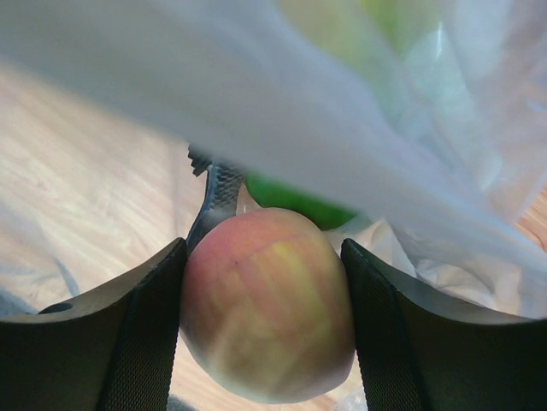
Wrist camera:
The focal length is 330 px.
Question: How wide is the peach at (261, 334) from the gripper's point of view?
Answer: I'd say 2.9 in.

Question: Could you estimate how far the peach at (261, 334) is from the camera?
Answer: It's about 4.3 in away.

